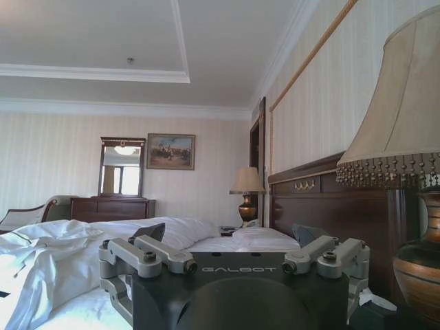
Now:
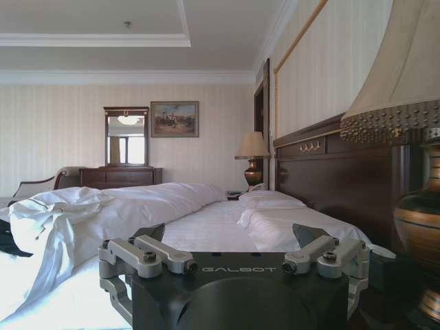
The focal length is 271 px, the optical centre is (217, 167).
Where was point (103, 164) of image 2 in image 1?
[96, 194]
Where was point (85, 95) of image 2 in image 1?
[83, 124]
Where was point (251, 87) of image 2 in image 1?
[247, 123]
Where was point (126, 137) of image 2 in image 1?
[121, 167]
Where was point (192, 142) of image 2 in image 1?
[187, 175]
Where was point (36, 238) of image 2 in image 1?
[15, 276]
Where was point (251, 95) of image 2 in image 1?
[247, 131]
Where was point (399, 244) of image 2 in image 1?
[399, 293]
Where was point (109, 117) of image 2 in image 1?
[106, 147]
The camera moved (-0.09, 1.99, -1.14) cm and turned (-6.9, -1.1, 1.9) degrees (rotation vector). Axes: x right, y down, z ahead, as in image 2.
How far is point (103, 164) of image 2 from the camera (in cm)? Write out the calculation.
Match in image 1: (96, 194)
Lens distortion: small
With the camera's turn undone = (96, 194) rotated by (6.9, 1.1, -1.9) degrees = (103, 165)
Parallax in y = 165 - 164 = 1 px, too small to triangulate
Depth ≈ 427.6 cm
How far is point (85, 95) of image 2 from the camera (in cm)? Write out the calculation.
Match in image 1: (83, 124)
Lens distortion: small
With the camera's turn undone = (83, 124) rotated by (6.9, 1.1, -1.9) degrees = (84, 95)
Parallax in x = 84 - 85 = -1 px, too small to triangulate
Depth ≈ 426.8 cm
